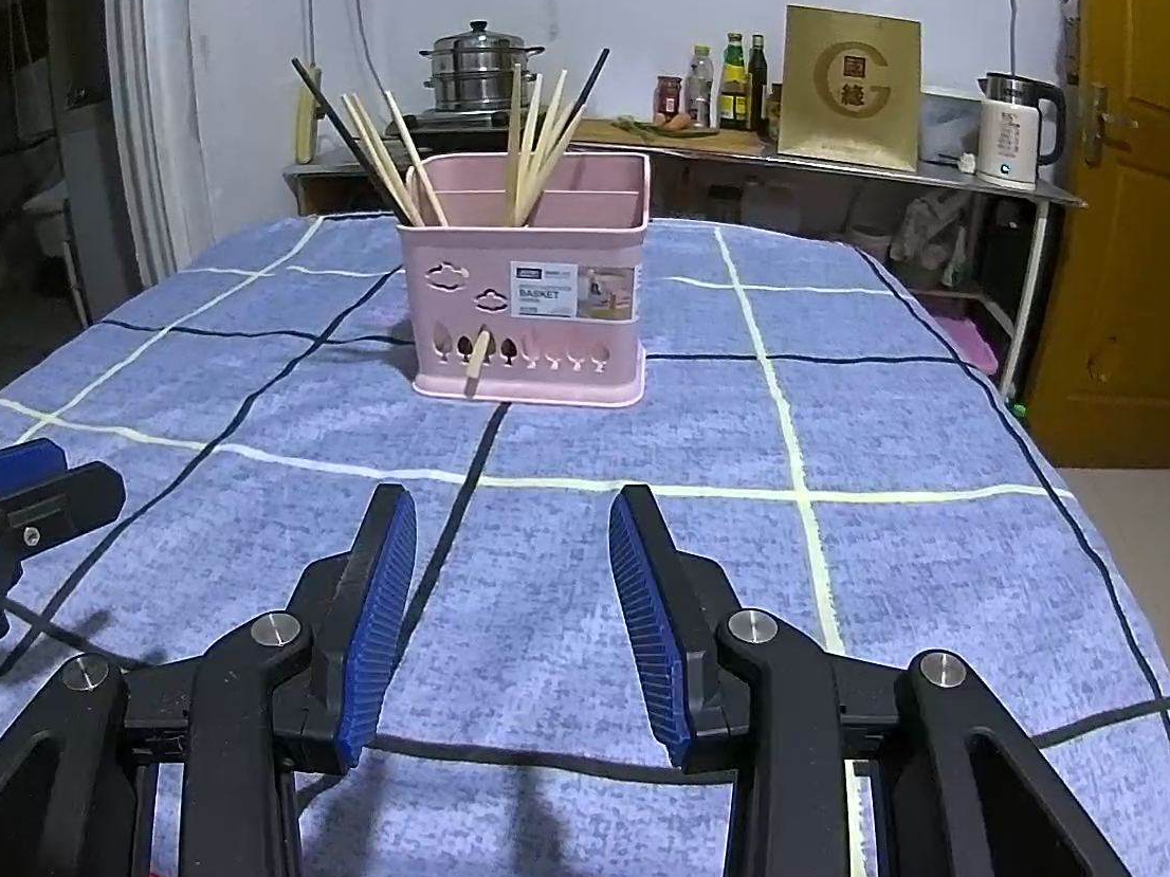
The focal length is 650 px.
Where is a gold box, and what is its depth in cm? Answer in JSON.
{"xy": [849, 68], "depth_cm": 106.5}
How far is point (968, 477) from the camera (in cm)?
28.7
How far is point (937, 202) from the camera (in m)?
1.264
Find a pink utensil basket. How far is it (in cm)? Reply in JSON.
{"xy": [555, 287], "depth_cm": 37.2}
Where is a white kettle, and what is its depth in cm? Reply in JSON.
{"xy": [1008, 148], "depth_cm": 100.0}
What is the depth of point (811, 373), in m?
0.407
